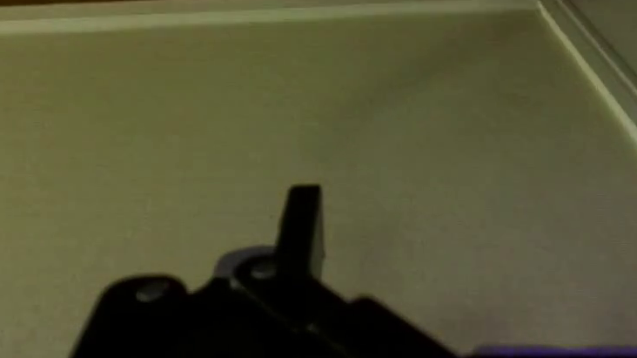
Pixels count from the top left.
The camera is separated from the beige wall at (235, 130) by 87.8 centimetres.
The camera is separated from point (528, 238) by 64.1 centimetres.
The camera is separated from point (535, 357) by 9.2 centimetres.
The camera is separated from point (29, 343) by 58.2 centimetres.
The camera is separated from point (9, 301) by 63.0 centimetres.
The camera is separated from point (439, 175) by 74.6 centimetres.
